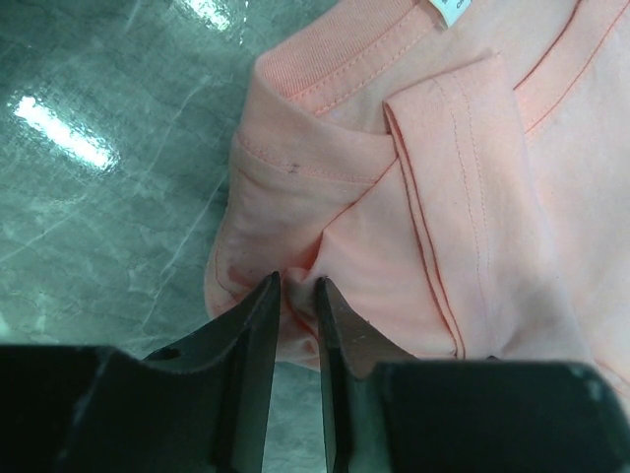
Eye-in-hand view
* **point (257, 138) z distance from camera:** 4.9 inches.
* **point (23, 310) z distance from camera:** 5.2 inches.
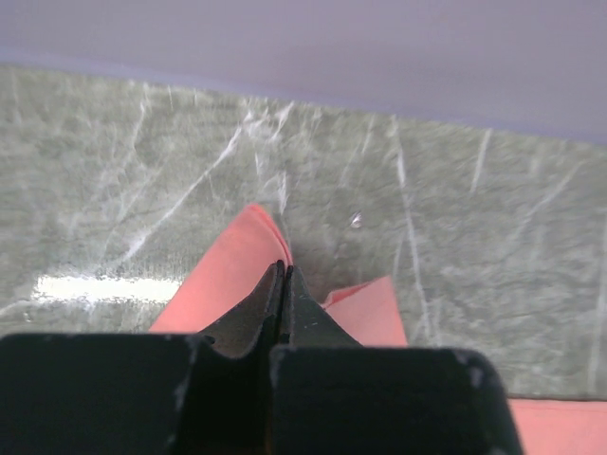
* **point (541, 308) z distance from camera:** 12.3 inches.
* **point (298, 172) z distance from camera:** 11.1 inches.
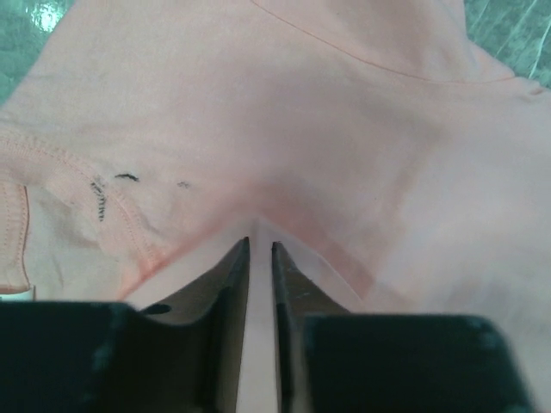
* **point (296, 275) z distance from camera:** 4.0 inches.
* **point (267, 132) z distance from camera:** 7.6 inches.
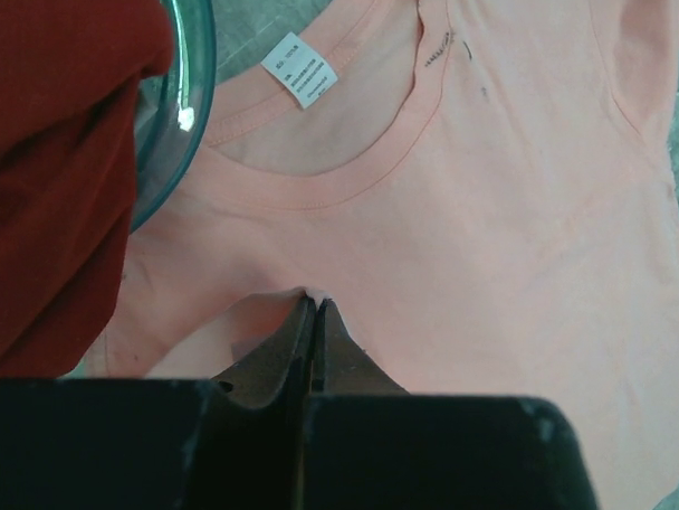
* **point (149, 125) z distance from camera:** 5.4 inches.
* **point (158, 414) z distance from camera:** 1.3 inches.
